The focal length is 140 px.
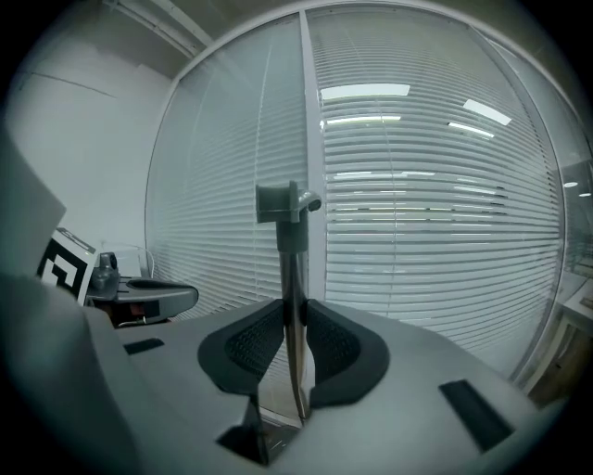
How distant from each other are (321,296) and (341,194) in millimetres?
217

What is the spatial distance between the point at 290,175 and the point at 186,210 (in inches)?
16.08

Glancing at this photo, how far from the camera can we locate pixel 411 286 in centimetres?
22.7

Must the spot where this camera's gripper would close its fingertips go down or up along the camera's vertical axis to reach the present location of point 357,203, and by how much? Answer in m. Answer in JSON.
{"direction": "up", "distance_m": 0.115}

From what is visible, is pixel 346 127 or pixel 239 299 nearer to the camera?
pixel 346 127

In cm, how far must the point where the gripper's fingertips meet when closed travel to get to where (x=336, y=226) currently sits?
19.8

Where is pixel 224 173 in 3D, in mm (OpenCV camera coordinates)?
(-212, -181, 360)

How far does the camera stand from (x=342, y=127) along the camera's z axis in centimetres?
25.4

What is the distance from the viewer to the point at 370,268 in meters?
0.254

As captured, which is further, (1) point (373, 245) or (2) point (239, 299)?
(2) point (239, 299)

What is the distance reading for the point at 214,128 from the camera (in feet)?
1.239

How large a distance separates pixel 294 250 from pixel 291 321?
0.059m

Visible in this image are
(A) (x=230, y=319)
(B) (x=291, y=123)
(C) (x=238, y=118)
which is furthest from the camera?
(C) (x=238, y=118)

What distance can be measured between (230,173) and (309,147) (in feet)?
0.748

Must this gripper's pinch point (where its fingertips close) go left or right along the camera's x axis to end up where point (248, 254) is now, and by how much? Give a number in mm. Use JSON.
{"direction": "left", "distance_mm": 116}

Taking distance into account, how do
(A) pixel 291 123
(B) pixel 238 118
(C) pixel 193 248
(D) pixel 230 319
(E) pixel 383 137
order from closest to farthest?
1. (D) pixel 230 319
2. (E) pixel 383 137
3. (A) pixel 291 123
4. (B) pixel 238 118
5. (C) pixel 193 248

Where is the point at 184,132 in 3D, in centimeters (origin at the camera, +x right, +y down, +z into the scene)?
(-51.3, -47.0, 44.5)

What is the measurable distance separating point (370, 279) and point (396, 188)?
0.186 meters

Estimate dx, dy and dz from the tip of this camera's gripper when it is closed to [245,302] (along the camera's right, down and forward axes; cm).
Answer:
(-13.7, 13.2, 24.3)

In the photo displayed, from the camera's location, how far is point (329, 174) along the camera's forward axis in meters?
0.270

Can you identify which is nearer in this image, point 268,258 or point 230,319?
point 230,319

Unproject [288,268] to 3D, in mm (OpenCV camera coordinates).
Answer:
(-6, 22, 93)

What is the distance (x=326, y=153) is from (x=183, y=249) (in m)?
0.563

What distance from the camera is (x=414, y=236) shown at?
0.735 ft

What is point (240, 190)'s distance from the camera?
0.342m

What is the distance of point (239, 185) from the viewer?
0.343 m

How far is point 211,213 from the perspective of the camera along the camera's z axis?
380 mm
